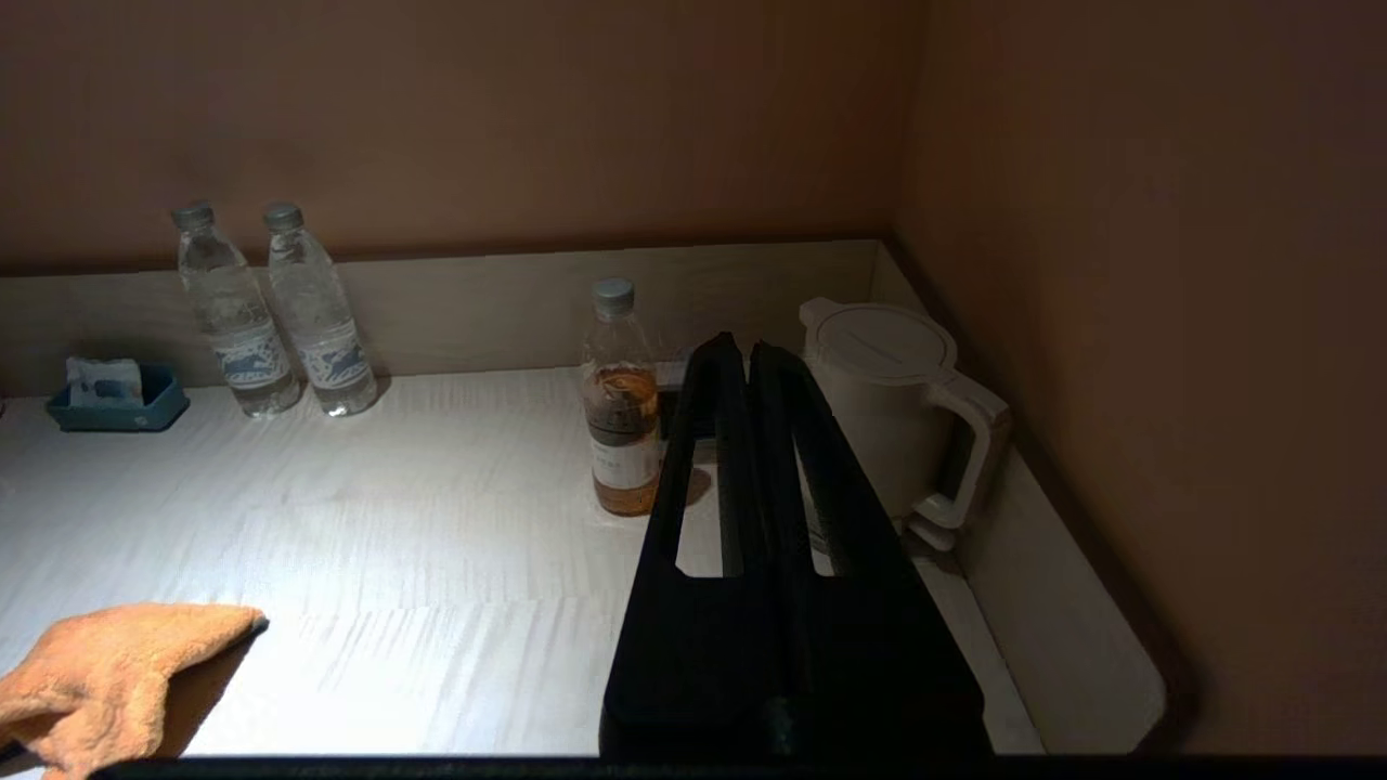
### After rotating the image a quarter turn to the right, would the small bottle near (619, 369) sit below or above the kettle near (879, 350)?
above

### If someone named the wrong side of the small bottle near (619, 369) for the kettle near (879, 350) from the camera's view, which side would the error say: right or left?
left

